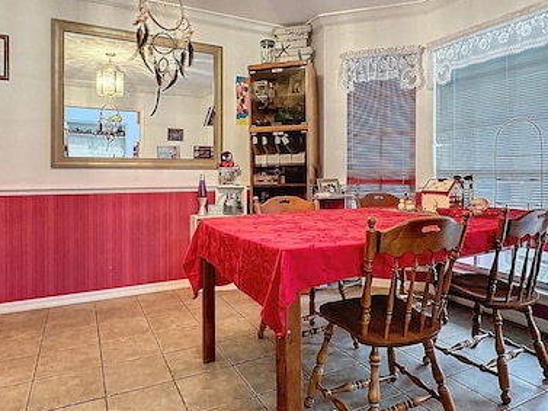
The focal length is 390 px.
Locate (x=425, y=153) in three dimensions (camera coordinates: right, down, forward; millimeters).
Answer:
(1365, -488, 3500)

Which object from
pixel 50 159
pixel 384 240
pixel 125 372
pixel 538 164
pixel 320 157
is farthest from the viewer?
pixel 320 157

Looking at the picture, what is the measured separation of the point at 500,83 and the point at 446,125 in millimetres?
555

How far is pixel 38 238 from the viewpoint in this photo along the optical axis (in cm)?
328

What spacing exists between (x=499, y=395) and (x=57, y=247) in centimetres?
324

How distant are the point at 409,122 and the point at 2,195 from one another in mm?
3481

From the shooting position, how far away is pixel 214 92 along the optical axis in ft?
12.6

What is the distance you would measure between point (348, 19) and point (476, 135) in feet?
5.37

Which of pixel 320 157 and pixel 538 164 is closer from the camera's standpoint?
pixel 538 164

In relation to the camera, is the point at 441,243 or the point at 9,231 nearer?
the point at 441,243

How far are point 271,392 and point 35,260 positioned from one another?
7.62ft

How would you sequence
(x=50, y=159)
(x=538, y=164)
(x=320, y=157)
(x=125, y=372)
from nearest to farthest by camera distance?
(x=125, y=372)
(x=538, y=164)
(x=50, y=159)
(x=320, y=157)

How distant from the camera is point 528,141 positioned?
2797mm

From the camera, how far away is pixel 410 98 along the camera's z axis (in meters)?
3.55

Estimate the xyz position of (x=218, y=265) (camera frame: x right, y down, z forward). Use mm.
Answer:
(-258, 269, 1902)

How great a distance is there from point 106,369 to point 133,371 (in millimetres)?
153

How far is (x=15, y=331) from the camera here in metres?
2.85

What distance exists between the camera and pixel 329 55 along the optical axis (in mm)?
3789

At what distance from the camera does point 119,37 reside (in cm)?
340

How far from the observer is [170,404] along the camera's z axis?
1967 millimetres

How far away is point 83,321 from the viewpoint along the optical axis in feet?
9.89

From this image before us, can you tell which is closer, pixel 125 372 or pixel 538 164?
pixel 125 372

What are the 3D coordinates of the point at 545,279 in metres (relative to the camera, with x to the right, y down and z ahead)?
(1.96, 0.52, 2.87)
